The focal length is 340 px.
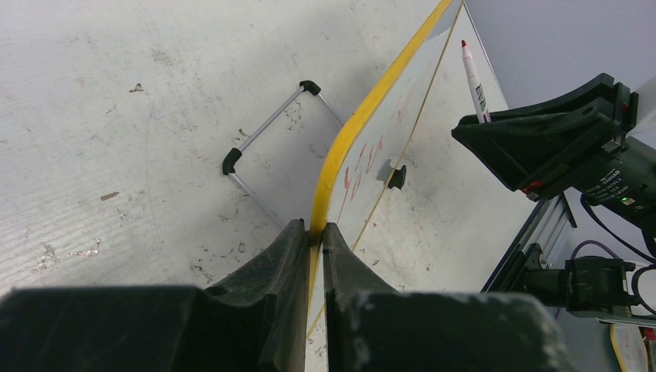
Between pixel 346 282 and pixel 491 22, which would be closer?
pixel 346 282

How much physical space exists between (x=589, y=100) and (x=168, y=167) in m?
0.350

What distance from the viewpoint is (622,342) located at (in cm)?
83.5

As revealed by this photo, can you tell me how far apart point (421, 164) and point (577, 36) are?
45.4 centimetres

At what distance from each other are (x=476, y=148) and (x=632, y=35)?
1.726 ft

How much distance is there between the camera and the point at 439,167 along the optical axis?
50.9 cm

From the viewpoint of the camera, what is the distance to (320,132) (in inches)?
15.12

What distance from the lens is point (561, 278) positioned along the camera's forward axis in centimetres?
53.2

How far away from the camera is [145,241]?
0.844 ft

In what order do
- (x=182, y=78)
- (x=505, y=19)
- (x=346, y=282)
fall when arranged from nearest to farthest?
(x=346, y=282) → (x=182, y=78) → (x=505, y=19)

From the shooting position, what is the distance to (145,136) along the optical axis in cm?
27.2

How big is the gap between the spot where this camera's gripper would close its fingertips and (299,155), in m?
0.219

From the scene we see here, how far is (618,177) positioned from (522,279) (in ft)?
1.226

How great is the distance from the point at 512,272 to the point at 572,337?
0.838ft

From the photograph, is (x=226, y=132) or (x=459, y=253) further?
(x=459, y=253)

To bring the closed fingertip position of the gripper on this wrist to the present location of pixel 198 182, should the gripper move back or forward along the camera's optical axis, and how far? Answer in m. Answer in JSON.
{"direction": "forward", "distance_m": 0.141}

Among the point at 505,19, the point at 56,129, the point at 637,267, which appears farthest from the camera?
the point at 505,19

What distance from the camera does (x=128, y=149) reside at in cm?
26.3

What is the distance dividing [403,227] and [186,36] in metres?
0.325

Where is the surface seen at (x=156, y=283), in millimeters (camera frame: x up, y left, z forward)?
(-72, 131, 257)

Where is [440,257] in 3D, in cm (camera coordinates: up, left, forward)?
(-9.5, -16.1, 47.0)

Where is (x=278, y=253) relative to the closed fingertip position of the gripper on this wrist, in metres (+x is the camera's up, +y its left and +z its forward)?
(-0.002, 0.009, -0.047)

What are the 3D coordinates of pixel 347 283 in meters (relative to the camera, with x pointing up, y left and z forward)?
(-0.022, -0.005, 0.081)

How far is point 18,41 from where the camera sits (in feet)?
0.770

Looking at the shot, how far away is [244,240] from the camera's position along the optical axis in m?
0.305

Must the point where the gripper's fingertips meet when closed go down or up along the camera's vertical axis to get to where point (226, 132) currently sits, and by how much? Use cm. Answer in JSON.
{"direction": "up", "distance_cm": 7.2}

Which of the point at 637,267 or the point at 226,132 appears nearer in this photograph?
the point at 226,132
